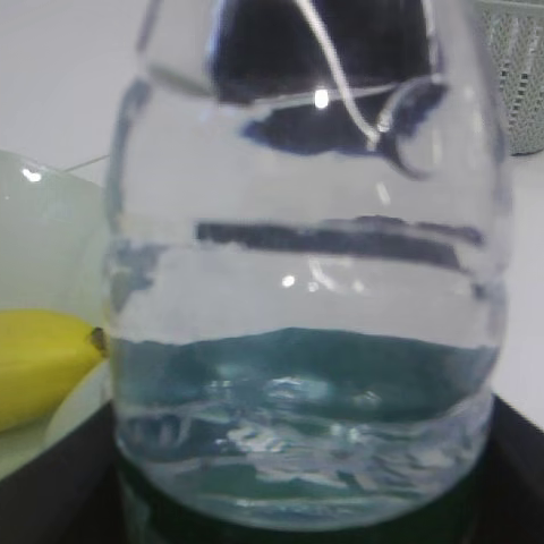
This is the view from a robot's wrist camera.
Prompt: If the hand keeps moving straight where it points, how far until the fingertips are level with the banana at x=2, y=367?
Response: around 34 millimetres

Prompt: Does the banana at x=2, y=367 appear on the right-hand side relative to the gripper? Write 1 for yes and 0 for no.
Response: 0

